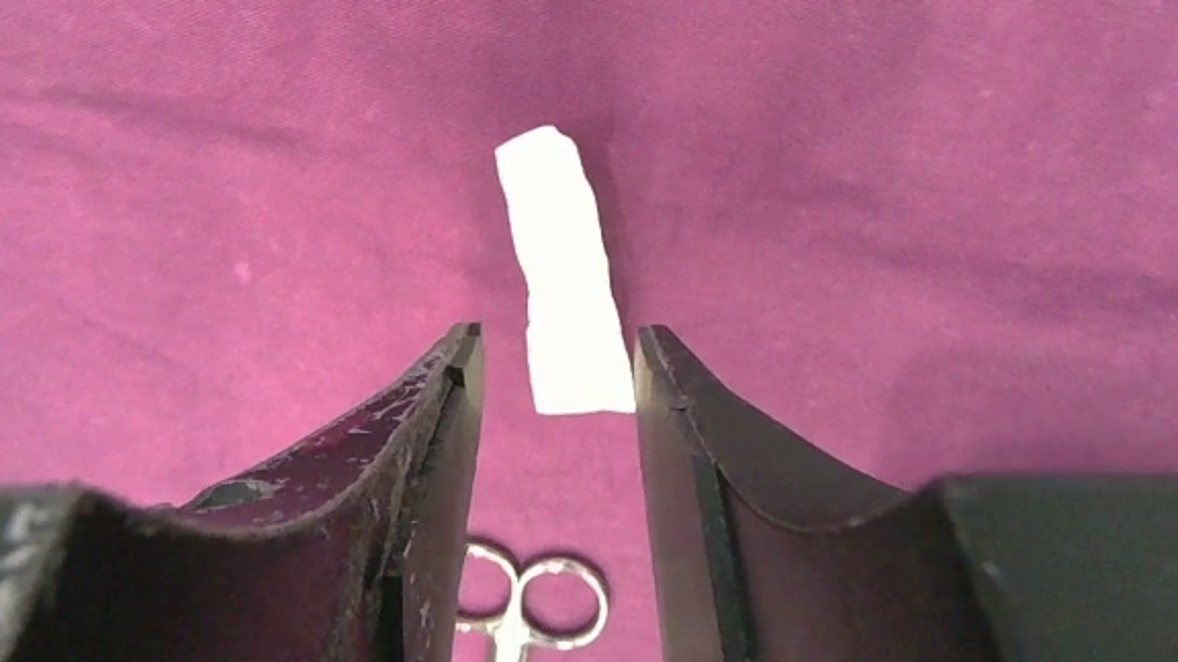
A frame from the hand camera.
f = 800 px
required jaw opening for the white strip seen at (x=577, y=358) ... 1.7 centimeters
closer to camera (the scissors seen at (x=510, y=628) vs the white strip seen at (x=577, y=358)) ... The white strip
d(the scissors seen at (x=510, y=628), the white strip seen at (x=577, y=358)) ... 8.7 centimeters
